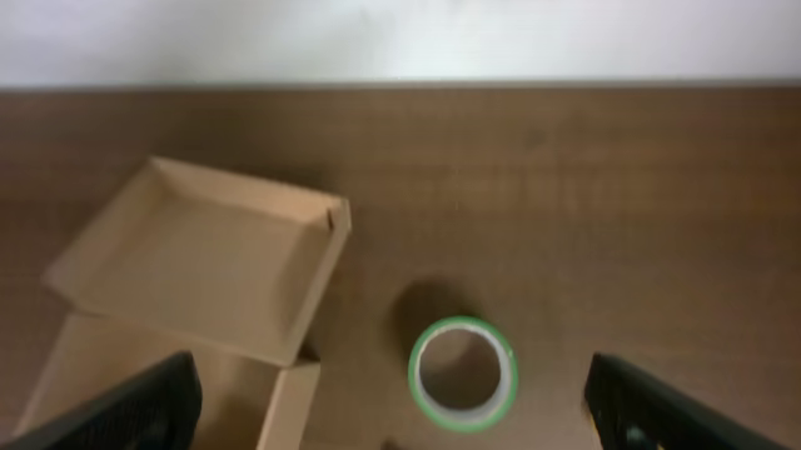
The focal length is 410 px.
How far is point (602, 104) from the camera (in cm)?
47.6
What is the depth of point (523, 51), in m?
0.42
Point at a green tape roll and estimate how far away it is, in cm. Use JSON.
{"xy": [466, 420], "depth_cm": 33.9}
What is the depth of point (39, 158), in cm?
52.8
